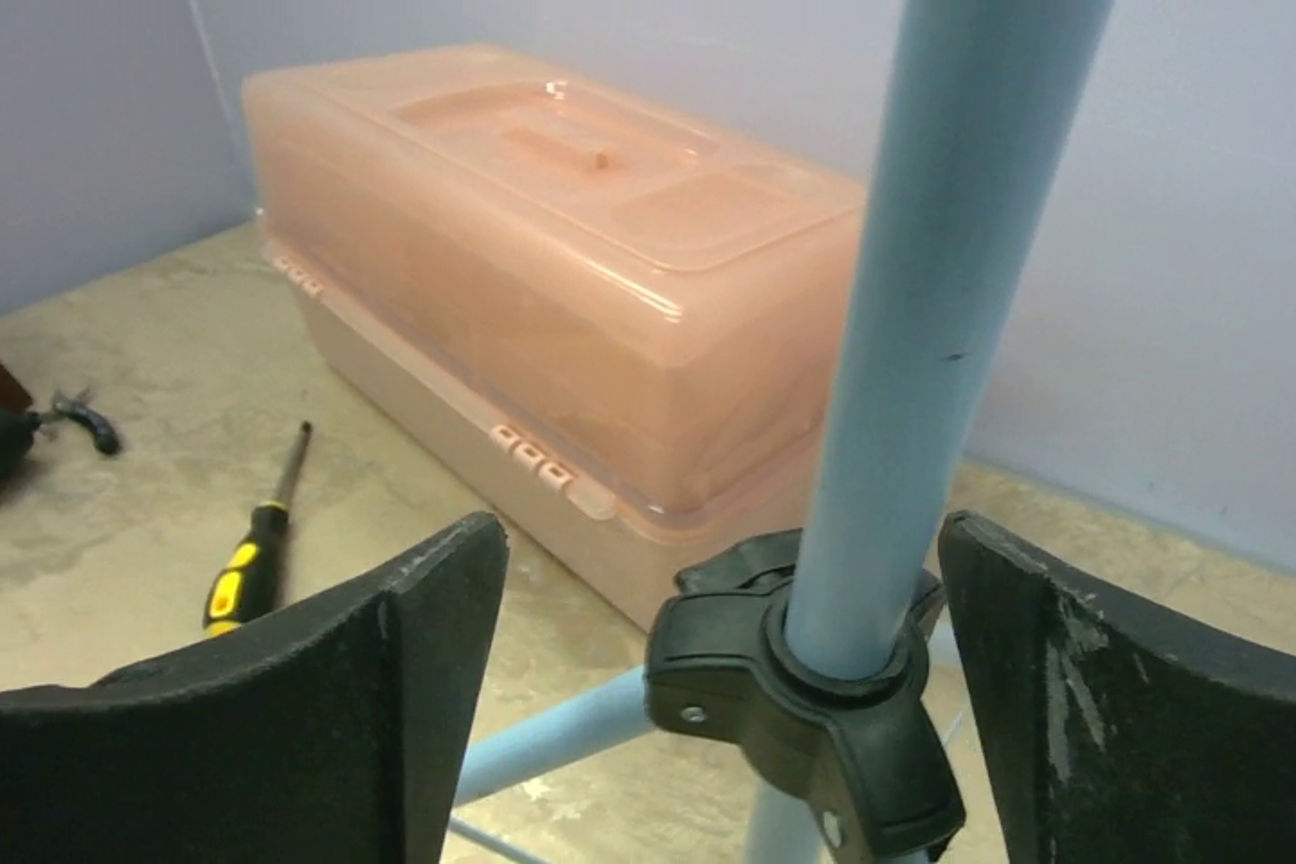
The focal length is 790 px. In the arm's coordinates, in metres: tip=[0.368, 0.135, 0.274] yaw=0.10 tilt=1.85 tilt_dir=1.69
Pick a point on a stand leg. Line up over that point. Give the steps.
Stand leg: pixel (596, 720)
Where the gripper would land: (719, 573)
Gap right in the picture ≈ -0.024 m
Gap up in the picture ≈ -0.016 m
Picture right, in the arm's axes = (cos(yaw), sin(yaw)) = (cos(0.10), sin(0.10)) = (0.995, 0.100)
Picture up, in the arm's axes = (-sin(yaw), cos(yaw)) = (-0.100, 0.995)
Move = gap right × picture right + gap up × picture up = -0.024 × (0.995, 0.100) + (-0.016) × (-0.100, 0.995) = (-0.022, -0.018) m
New position = tip + move = (0.368, 0.135) + (-0.022, -0.018) = (0.346, 0.117) m
Distance to move = √((-0.022)² + (-0.018)²) = 0.028 m
Lined up before moving (within 0.02 m)? 0.028 ≥ 0.02, so no
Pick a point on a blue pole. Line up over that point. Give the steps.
Blue pole: pixel (994, 54)
Where the gripper would land: (719, 573)
Gap right in the picture ≈ 0.021 m
Gap up in the picture ≈ -0.031 m, ignoring height (the point only appears above the landing spot because of the viewpoint)
Picture right, in the arm's axes = (cos(yaw), sin(yaw)) = (cos(0.10), sin(0.10)) = (0.995, 0.100)
Picture up, in the arm's axes = (-sin(yaw), cos(yaw)) = (-0.100, 0.995)
Move = gap right × picture right + gap up × picture up = 0.021 × (0.995, 0.100) + (-0.031) × (-0.100, 0.995) = (0.024, -0.029) m
New position = tip + move = (0.368, 0.135) + (0.024, -0.029) = (0.392, 0.106) m
Distance to move = √(0.024² + (-0.029)²) = 0.038 m
Lined up before moving (within 0.02 m)? 0.038 ≥ 0.02, so no
